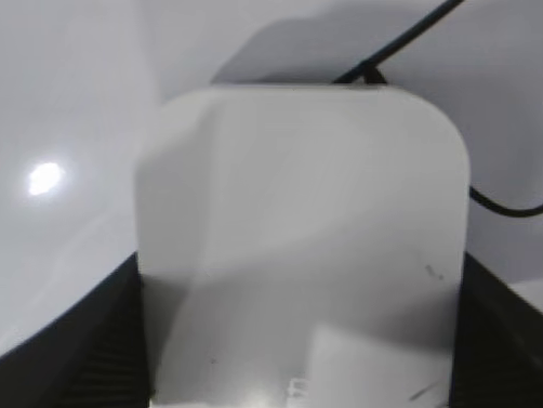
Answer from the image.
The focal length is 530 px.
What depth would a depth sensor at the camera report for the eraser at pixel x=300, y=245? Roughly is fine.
About 10 centimetres
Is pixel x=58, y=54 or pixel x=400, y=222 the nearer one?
Pixel x=400, y=222
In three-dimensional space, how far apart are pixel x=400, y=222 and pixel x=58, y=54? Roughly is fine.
About 9 centimetres
